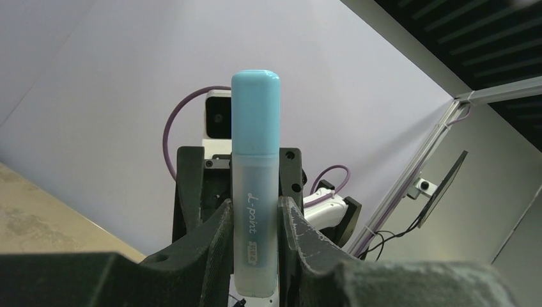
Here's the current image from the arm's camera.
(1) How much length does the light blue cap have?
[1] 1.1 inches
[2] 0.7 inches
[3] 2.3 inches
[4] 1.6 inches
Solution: 4
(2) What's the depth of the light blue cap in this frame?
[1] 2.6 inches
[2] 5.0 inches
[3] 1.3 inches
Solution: 2
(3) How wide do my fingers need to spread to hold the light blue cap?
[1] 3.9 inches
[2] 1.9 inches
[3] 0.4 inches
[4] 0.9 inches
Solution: 4
